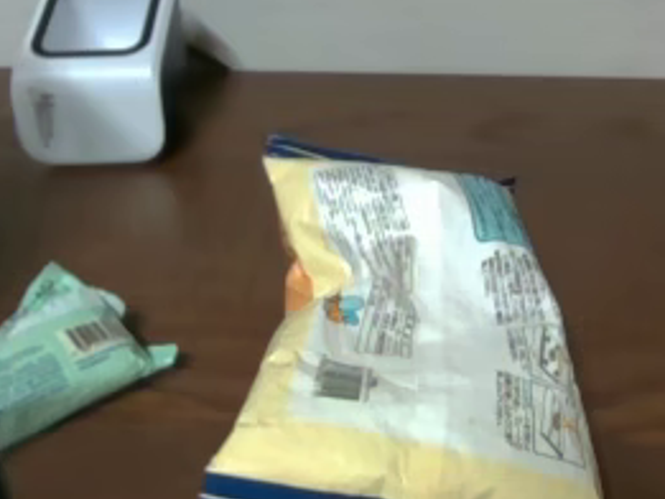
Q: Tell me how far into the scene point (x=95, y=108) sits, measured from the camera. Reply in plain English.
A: About 49.2cm from the camera.
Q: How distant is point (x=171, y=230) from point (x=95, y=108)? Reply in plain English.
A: About 9.8cm.
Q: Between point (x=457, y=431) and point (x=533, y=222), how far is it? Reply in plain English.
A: About 20.0cm apart.
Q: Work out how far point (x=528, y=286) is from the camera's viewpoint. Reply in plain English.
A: I'd estimate 32.0cm.
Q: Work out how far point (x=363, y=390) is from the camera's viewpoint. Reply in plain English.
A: Around 26.5cm.
